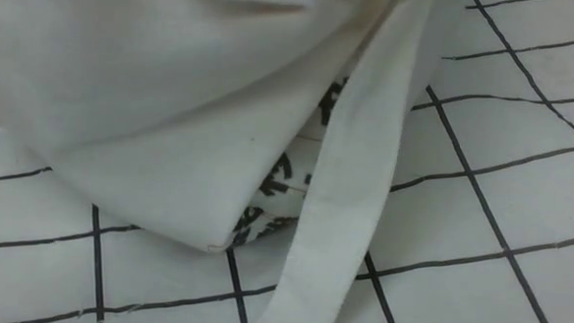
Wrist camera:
The spot at pixel (x=137, y=152) lies at a distance from the bag at (x=145, y=13) of about six centimetres.
The direct distance between the spot at pixel (x=400, y=212) and the spot at pixel (x=121, y=45) works out to fourteen centimetres.
In this image, the depth of the bag at (x=145, y=13) is roughly twenty-two centimetres.
Relative to the camera, the spot at pixel (x=150, y=176) is deeper than the spot at pixel (x=121, y=45) by five centimetres.
In the comparison between the spot at pixel (x=137, y=152) and the spot at pixel (x=400, y=212), the closer to the camera is the spot at pixel (x=137, y=152).
The 3D distance between the spot at pixel (x=150, y=176) and the spot at pixel (x=326, y=80) comes to seven centimetres.
The spot at pixel (x=237, y=104) lies at roughly twenty-six centimetres from the camera.
The 3D distance between the spot at pixel (x=102, y=275) and the spot at pixel (x=237, y=104) comes to nine centimetres.
